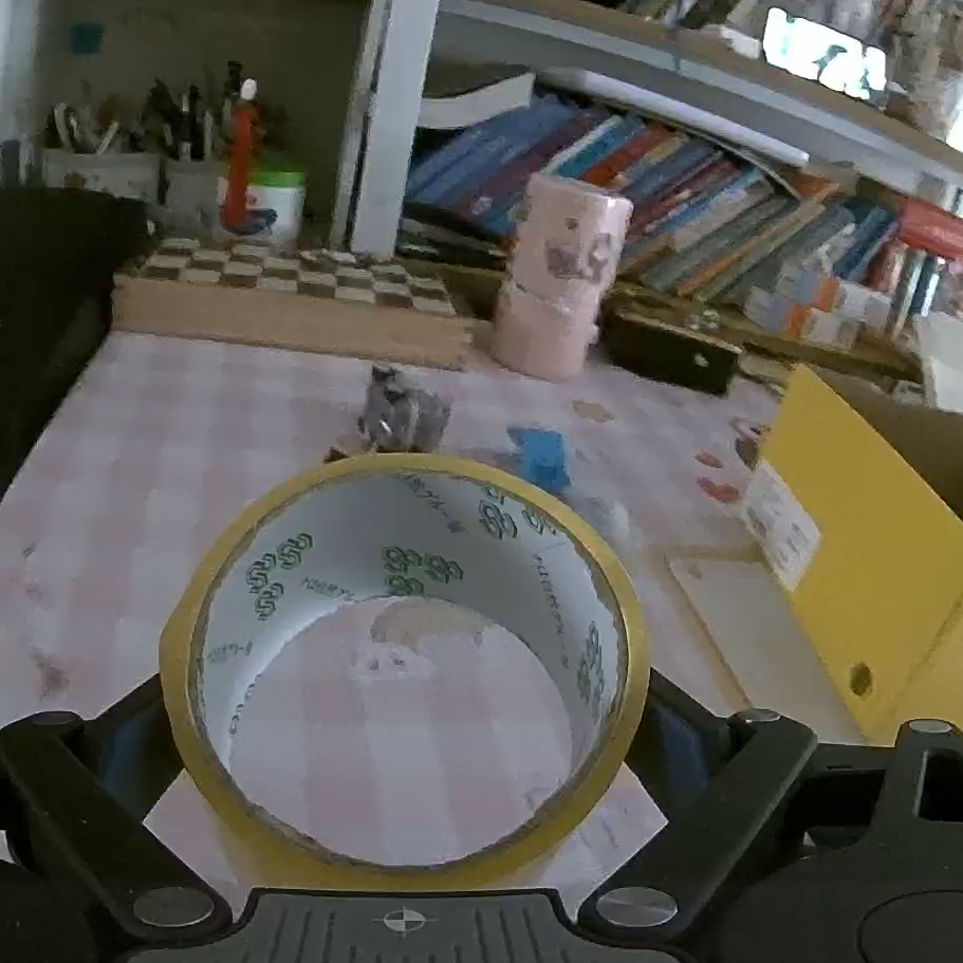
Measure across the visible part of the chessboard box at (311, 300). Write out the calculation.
Real size: about 28.1 cm
Edges: (116, 277), (473, 320)
Apparent size = sqrt((473 - 116)^2 + (320 - 277)^2) = 360 px
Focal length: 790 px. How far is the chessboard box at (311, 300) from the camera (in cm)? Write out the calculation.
Depth = focal length * real size / apparent size = 790 * 28.1 / 360 = 61.7 cm
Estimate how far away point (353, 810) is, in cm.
26.7
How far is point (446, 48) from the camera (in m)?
0.84
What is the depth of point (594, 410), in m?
0.62
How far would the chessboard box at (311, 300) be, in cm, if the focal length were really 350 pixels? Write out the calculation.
Depth = focal length * real size / apparent size = 350 * 28.1 / 360 = 27.3 cm
